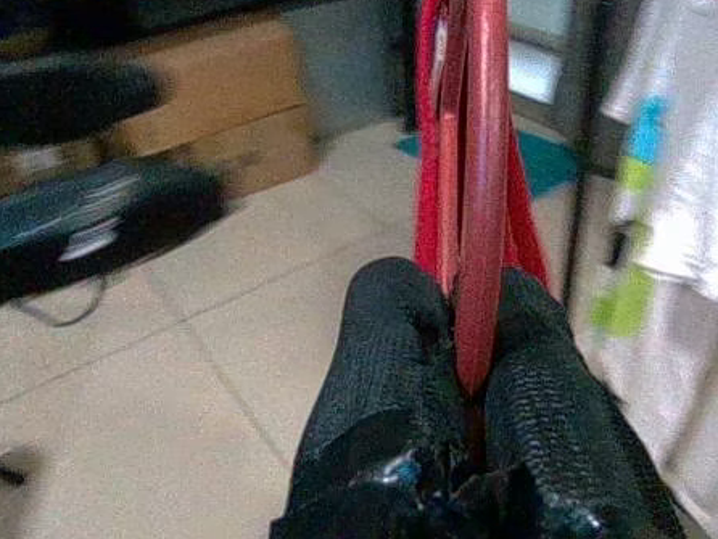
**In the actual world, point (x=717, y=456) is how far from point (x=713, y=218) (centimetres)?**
~32.0 cm.

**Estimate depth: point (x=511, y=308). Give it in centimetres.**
~8.0 cm.

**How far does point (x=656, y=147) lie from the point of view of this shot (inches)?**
~29.4 in.

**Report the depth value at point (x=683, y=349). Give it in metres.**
~0.673 m.

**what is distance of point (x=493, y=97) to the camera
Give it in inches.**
~2.4 in.

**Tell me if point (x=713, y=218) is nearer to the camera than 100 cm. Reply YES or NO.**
YES.

